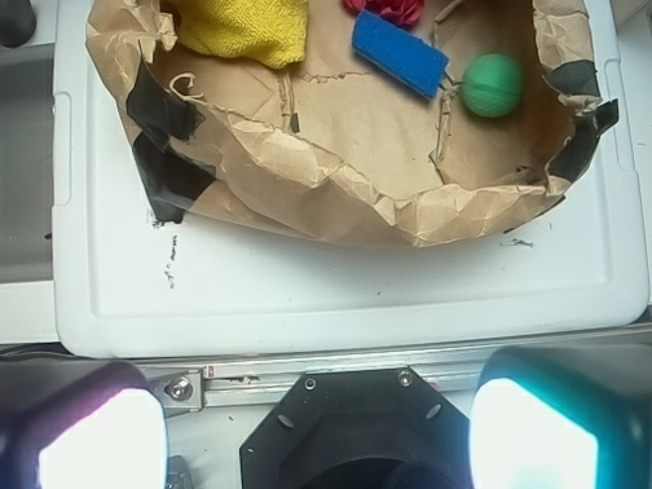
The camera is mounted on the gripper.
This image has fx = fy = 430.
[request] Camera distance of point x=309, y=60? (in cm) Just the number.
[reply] 29.9
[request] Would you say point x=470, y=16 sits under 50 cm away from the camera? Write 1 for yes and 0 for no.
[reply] 1
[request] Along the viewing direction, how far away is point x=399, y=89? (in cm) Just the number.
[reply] 29.9
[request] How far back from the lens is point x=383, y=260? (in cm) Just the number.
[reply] 30.4
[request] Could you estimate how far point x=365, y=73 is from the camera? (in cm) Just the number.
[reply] 30.0
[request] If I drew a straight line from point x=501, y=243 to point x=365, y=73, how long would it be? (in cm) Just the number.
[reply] 15.6
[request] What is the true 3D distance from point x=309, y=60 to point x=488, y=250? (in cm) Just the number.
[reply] 18.6
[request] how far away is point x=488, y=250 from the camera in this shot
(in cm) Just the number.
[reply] 30.8
